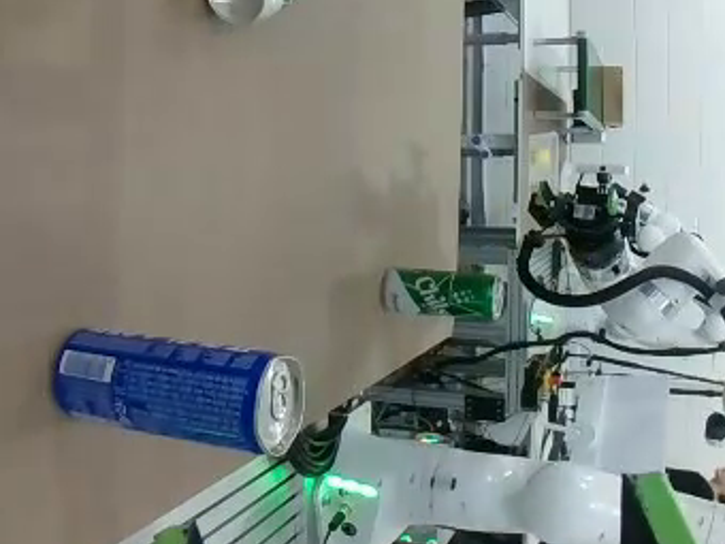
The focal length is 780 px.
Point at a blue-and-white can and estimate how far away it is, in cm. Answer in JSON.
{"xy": [233, 397], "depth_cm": 35.8}
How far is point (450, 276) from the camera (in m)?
0.86
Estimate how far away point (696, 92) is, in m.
3.49
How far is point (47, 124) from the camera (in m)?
0.38
